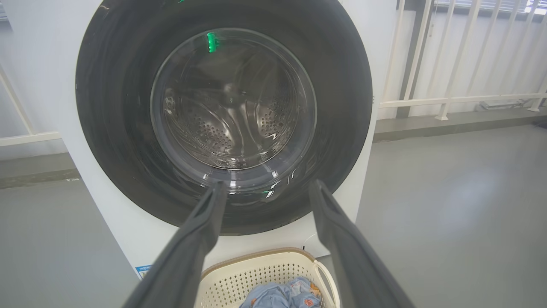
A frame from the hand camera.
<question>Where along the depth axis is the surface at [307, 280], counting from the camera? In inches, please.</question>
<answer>approx. 19.3in</answer>
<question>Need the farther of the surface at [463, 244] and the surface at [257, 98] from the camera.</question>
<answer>the surface at [463, 244]</answer>
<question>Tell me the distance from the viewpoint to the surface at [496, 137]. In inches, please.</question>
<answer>approx. 52.8in</answer>
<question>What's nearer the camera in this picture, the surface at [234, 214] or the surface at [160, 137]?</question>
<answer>the surface at [160, 137]</answer>
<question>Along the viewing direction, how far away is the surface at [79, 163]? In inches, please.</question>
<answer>approx. 13.7in</answer>
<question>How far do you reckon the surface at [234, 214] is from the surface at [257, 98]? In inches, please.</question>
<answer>approx. 9.4in</answer>
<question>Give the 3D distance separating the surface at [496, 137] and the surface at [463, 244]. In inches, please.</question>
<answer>approx. 46.7in</answer>
